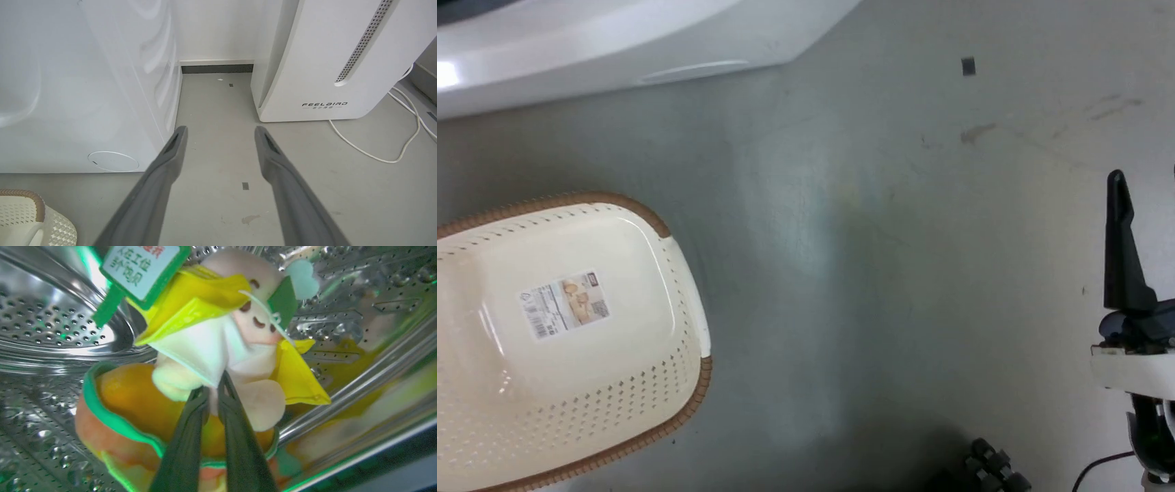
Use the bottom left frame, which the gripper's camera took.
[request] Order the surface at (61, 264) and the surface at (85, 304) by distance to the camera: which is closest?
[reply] The surface at (61, 264) is closest.
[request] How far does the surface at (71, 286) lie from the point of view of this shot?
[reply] Roughly 228 mm from the viewpoint.
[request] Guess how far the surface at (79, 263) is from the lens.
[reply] I'd say 211 mm.
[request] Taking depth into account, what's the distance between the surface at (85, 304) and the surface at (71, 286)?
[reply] Around 31 mm.
